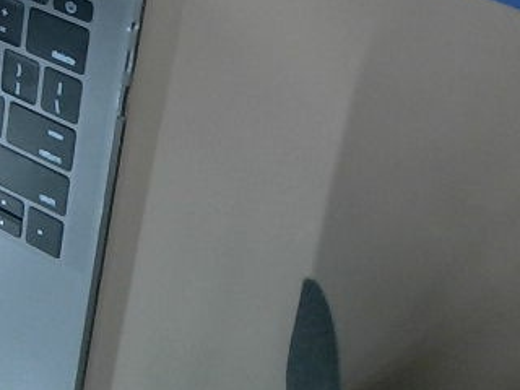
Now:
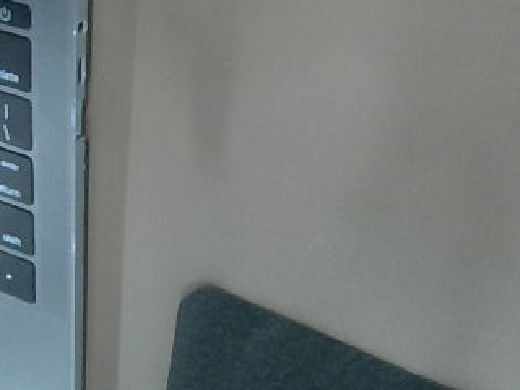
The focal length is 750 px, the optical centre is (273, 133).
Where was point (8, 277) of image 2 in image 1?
[39, 232]
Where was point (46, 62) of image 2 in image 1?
[100, 51]
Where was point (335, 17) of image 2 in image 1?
[345, 41]
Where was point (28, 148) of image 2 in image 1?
[73, 122]
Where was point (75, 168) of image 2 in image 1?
[111, 144]
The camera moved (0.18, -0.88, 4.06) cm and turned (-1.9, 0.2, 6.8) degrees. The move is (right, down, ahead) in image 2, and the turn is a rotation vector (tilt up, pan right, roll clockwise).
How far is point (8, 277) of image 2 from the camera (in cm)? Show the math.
Match in image 1: (39, 232)
Lens distortion: small
Corrected for the turn = (39, 232) rotated by (1.9, -0.2, -6.8) degrees = (49, 234)
Disparity in y = 234 − 277 = -43 px
Pixels from centre = 234 − 133 = 101 px
Depth = (focal length × move down − pixels from centre × move ahead) ÷ disparity = (750 × (-0.88) − 101 × 4.06) ÷ (-43) = (-660 − 410.06) ÷ (-43) = -1070.06 ÷ (-43) = 24.9 cm
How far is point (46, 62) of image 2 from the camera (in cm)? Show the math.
Match in image 1: (100, 51)
Lens distortion: small
Corrected for the turn = (100, 51) rotated by (1.9, -0.2, -6.8) degrees = (87, 47)
Disparity in x = 87 − 46 = 41 px
Pixels from centre = 87 − 273 = -186 px
Depth = (focal length × move right − pixels from centre × move ahead) ÷ disparity = (750 × 0.18 − (-186) × 4.06) ÷ 41 = (135 − (-755.16)) ÷ 41 = 890.16 ÷ 41 = 21.7 cm
